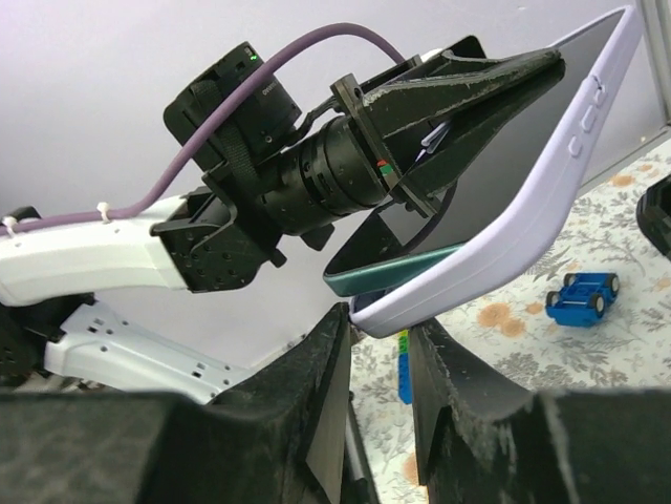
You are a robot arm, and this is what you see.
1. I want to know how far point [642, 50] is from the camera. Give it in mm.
approx. 702 mm
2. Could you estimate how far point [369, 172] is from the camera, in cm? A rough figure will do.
approx. 25 cm
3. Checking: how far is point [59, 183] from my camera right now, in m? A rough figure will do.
approx. 0.67 m
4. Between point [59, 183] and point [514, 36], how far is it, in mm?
approx. 697 mm
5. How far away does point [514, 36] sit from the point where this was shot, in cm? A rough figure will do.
approx. 67 cm
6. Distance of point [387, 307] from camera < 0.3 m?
yep
